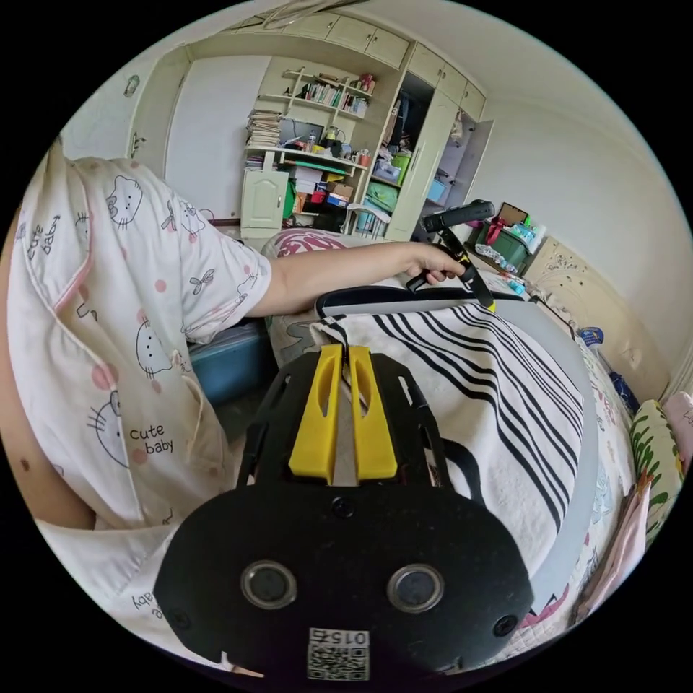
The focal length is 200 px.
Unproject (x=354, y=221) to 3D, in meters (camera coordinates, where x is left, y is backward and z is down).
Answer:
(-0.068, -1.863, -1.364)

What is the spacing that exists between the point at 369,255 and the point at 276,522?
12.24 inches

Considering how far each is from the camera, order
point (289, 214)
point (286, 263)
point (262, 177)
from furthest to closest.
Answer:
1. point (289, 214)
2. point (262, 177)
3. point (286, 263)

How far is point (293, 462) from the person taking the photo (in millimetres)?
61

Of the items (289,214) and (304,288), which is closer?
(304,288)

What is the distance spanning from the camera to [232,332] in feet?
1.422

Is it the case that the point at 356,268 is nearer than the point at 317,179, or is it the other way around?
the point at 356,268

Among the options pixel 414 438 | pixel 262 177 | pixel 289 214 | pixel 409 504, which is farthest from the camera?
pixel 289 214

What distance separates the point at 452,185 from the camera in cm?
184.3

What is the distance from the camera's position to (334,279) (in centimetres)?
27.3

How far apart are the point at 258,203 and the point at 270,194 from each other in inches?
5.06

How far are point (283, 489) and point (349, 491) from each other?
19 mm

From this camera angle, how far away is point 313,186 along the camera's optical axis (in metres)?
1.678

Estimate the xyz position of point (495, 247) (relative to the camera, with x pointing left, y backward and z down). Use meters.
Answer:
(-1.366, -1.438, -0.976)

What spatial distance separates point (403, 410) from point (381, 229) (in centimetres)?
255.3

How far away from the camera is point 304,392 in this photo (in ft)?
0.285

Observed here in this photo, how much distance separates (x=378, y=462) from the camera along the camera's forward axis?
6.1 cm

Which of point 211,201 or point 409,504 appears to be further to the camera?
point 211,201

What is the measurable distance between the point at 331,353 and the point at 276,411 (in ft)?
0.150

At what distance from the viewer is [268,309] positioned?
256mm

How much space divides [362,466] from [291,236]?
1.627 feet

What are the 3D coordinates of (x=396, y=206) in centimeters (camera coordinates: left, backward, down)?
(-54.7, -189.3, -163.3)

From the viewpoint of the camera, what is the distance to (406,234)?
7.292 ft
